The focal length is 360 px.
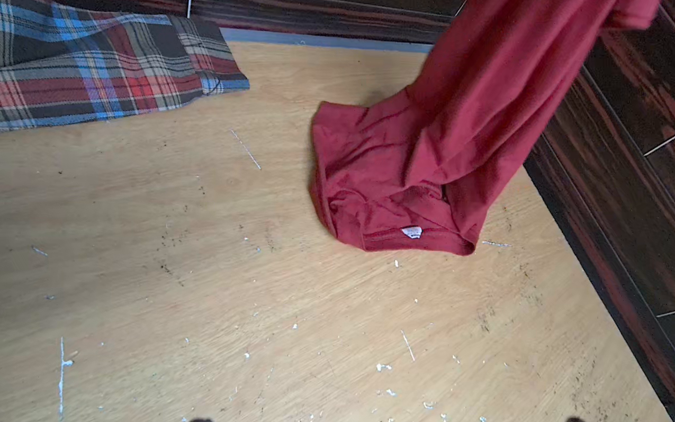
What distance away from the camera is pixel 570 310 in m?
0.523

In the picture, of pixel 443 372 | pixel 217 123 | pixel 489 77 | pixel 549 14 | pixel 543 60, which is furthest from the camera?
pixel 217 123

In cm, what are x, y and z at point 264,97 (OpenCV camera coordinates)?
(-8.5, -12.7, 45.2)

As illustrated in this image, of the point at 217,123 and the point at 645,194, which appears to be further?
the point at 645,194

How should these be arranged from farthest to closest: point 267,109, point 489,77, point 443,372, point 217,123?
1. point 267,109
2. point 217,123
3. point 443,372
4. point 489,77

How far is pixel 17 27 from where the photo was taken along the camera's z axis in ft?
1.087

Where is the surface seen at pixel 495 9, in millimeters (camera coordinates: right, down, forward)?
(145, -171, 321)

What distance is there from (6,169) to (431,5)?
1.976ft

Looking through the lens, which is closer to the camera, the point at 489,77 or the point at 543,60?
the point at 543,60

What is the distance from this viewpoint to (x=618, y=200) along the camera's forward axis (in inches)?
21.76

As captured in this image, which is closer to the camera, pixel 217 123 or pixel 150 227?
pixel 150 227

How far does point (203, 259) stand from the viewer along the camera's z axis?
1.087ft

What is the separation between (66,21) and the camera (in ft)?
1.202

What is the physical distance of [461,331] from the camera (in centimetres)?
41.3

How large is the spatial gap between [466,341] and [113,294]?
0.359 m

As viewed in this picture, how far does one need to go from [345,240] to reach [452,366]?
0.592ft

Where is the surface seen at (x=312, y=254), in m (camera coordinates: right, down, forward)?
(-0.025, 0.044, 0.380)

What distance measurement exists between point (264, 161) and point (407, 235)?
0.189 m

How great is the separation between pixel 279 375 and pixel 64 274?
0.582ft

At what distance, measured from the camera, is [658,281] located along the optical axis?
1.728 feet

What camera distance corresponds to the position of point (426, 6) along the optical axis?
2.024 feet

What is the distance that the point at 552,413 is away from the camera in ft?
1.355

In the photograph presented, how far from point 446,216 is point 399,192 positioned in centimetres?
7.5
